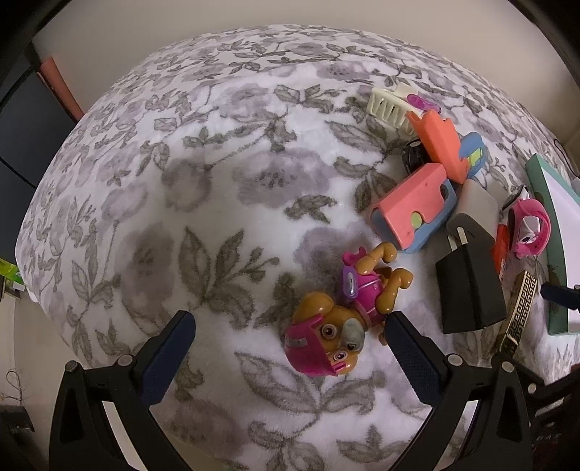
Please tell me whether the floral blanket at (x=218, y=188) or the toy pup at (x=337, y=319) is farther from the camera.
Of the pair the floral blanket at (x=218, y=188) and the toy pup at (x=337, y=319), the one farther out is the floral blanket.
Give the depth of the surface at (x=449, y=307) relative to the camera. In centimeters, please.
The camera is separated from the surface at (x=449, y=307) by 11.1 centimeters.
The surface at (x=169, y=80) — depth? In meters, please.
From where the picture was taken, the surface at (x=169, y=80) is about 0.253 meters away.
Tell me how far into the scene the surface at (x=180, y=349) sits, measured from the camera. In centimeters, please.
The surface at (x=180, y=349) lies at roughly 8.8 centimeters from the camera.
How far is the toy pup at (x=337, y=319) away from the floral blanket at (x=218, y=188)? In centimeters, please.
Straight-line distance, the toy pup at (x=337, y=319) to the floral blanket at (x=218, y=188): 12.8 centimeters.
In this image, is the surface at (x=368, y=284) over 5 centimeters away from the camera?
yes
